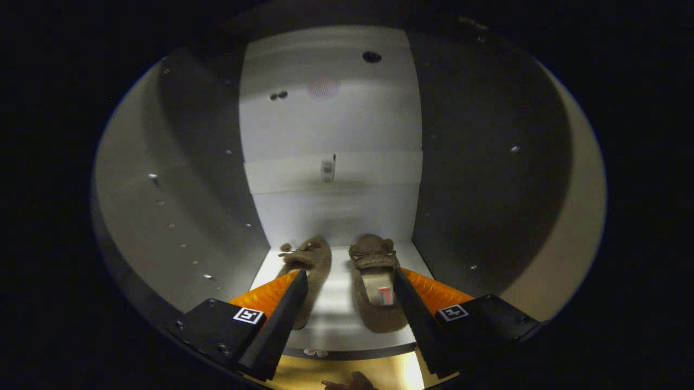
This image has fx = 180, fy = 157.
1. Determine whether pixel (331,179) is positioned at a distance of less than 40 cm from the camera.
yes
2. Of pixel (351,90) and pixel (494,165), which is a longer way from the camera?
My answer is pixel (351,90).
3. How far off is the spot @ (331,130) from whoever took this picture?
27.8 cm or so.
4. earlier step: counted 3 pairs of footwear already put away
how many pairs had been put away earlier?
3 pairs
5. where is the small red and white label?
inside the right slipper
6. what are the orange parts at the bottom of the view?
they're the fingers of the gripper.
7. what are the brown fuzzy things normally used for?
wearing on your feet
8. Give me the range from the camera to pixel (263,306).
Somewhere near 7.8 cm.
